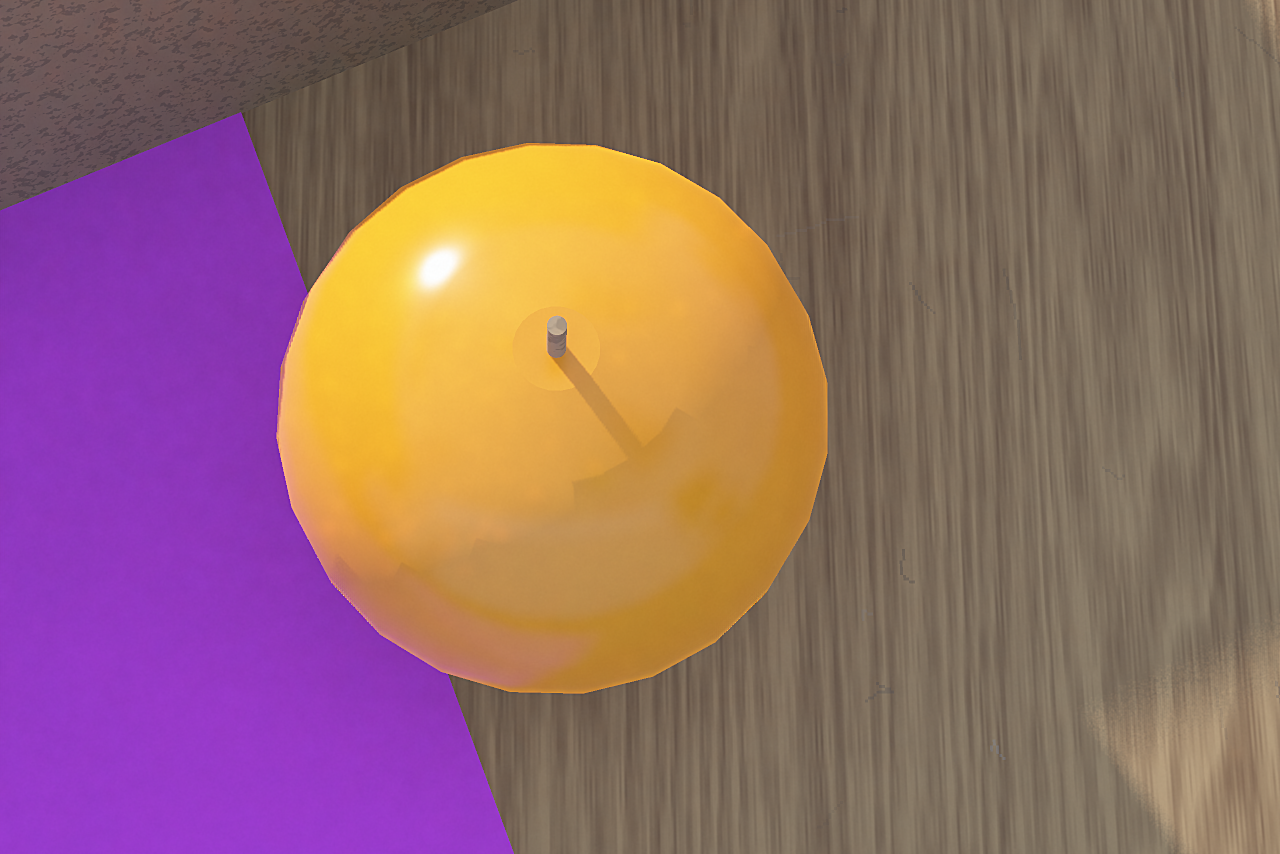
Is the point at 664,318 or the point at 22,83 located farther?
the point at 22,83

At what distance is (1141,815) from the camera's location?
1.140 feet

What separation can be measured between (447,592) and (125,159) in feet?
0.375

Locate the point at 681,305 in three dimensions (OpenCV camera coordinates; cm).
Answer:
(0.5, -1.6, 29.1)

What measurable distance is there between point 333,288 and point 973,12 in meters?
0.135

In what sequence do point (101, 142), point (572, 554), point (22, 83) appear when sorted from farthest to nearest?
point (101, 142) > point (22, 83) > point (572, 554)

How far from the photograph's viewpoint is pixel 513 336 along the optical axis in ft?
0.940

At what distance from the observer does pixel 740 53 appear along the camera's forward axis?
1.233 ft

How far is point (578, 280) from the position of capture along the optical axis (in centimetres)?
29.0

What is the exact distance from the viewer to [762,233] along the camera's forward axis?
36.8cm

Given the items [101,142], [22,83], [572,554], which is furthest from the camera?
[101,142]

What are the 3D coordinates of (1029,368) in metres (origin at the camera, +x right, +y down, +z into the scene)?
(0.063, -0.009, 0.364)

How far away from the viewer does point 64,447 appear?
354 mm

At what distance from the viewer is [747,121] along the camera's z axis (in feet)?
1.223

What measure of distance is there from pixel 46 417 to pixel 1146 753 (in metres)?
0.180

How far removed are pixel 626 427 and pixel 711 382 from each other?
0.013 metres

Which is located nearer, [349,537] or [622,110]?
[349,537]

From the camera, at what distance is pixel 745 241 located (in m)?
0.306

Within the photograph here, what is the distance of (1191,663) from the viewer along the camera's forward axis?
354 millimetres

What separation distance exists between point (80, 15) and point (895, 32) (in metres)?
0.137

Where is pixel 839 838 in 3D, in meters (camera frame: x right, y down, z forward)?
(0.031, 0.063, 0.345)

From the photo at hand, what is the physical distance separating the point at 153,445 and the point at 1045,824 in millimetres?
151
